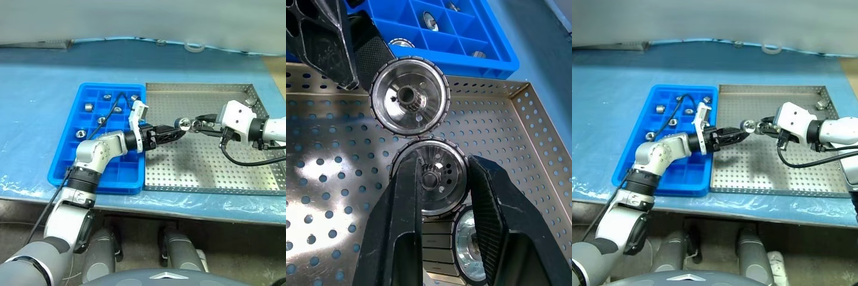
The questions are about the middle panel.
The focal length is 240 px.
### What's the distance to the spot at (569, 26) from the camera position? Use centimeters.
Roughly 59.6 cm from the viewpoint.

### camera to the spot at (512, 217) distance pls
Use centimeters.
Somewhere near 6.3 cm.

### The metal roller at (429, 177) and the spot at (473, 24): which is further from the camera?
Probably the spot at (473, 24).

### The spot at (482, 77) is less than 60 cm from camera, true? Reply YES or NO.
YES

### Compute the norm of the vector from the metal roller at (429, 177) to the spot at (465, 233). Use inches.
Estimated: 1.1 in.

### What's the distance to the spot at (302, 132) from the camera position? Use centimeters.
It's about 19.0 cm away.

